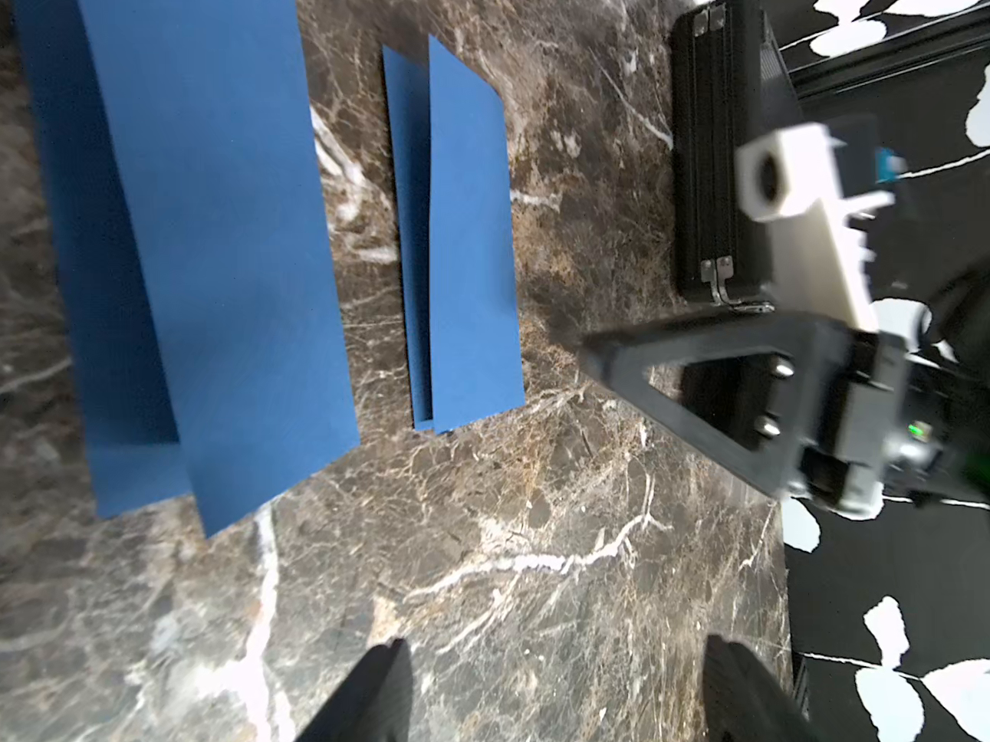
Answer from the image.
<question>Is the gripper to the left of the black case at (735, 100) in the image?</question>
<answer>Yes.</answer>
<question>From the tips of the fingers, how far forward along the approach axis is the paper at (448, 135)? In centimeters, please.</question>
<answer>Looks like 13.3 cm.</answer>
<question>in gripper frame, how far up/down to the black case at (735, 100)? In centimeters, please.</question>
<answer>It's 8.5 cm up.</answer>
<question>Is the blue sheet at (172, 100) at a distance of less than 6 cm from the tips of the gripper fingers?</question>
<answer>No.</answer>
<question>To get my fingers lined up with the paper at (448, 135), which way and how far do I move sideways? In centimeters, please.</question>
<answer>Best guess: 3.9 cm left.</answer>
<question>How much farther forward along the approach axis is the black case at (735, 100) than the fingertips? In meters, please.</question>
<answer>That'd be 0.341 m.</answer>
